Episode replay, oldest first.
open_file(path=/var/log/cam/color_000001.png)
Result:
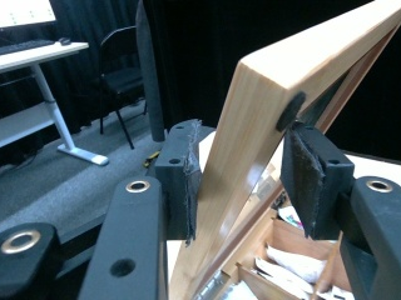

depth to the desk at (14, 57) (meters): 1.45
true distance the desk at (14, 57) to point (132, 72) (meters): 0.73
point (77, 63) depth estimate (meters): 2.18
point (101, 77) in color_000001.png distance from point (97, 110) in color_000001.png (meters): 0.69
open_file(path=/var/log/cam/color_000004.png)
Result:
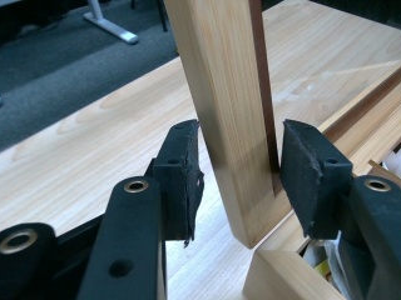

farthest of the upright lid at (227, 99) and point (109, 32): point (109, 32)
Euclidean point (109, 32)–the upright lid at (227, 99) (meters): 1.88
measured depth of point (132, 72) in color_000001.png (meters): 2.02
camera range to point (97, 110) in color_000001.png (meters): 2.44
